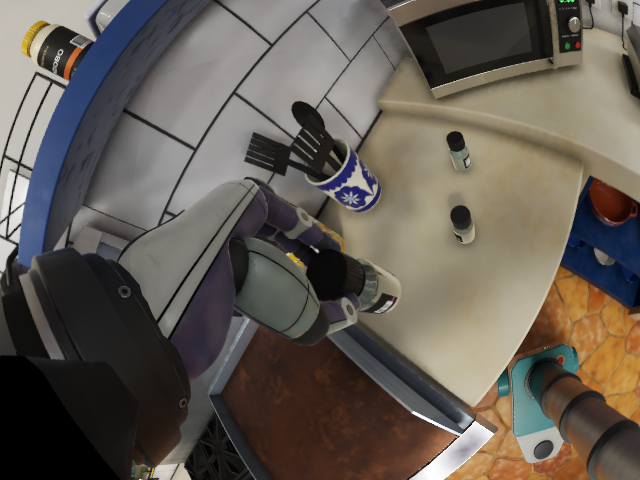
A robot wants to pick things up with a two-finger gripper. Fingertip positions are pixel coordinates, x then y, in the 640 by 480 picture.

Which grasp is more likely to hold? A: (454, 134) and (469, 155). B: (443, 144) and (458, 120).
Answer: A

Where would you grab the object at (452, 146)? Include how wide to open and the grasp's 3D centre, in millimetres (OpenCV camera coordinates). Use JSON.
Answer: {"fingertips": [[445, 150], [469, 144]], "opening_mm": 58, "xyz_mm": [292, -197, 431]}

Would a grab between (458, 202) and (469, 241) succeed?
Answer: Yes

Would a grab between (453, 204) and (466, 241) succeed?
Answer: Yes

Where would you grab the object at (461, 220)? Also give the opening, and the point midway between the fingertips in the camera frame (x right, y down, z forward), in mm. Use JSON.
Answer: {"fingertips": [[447, 226], [476, 217]], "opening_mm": 58, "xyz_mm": [259, -33, 388]}

